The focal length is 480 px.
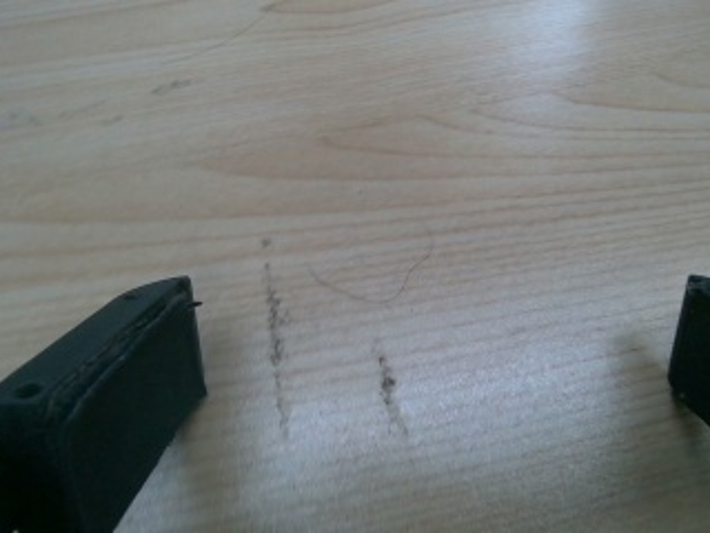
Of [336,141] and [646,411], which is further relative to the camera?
[336,141]

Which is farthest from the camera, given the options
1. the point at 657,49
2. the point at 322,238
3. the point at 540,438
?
the point at 657,49

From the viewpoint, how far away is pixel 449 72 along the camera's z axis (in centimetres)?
13.3

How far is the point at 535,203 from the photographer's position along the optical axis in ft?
0.37

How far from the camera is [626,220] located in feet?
0.36

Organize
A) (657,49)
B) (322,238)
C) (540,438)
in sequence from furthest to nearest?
(657,49), (322,238), (540,438)

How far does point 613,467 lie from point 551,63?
10.6cm

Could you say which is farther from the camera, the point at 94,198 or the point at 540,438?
the point at 94,198

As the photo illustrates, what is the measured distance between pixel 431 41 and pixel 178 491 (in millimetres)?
130

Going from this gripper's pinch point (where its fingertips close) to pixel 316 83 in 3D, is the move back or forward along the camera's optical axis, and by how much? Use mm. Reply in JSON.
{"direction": "forward", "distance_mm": 21}

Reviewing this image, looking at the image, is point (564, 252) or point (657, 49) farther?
point (657, 49)

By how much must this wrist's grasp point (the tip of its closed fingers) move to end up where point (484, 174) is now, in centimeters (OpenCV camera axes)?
(1.6, -3.0, 0.4)

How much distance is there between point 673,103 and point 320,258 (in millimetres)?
103

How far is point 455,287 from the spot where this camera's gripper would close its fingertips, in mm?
10

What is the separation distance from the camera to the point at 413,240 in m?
0.11

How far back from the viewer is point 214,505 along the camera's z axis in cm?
8.9

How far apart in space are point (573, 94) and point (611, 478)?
9.6cm

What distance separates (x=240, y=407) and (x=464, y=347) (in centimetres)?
4.6

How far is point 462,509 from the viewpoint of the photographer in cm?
8.5

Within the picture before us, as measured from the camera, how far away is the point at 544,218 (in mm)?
111

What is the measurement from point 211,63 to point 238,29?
15 mm

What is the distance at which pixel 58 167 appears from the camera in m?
0.13

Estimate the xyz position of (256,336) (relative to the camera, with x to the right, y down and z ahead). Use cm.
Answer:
(-2.0, 1.5, 10.2)

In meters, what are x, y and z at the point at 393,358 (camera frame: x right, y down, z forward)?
(0.008, 0.019, 0.098)

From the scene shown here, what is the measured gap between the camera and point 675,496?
0.08 m

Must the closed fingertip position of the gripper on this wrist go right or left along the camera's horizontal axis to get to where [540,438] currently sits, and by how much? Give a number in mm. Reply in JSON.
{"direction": "right", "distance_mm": 19}

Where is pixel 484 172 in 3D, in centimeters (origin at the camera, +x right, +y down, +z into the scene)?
(3.2, -2.3, 11.8)
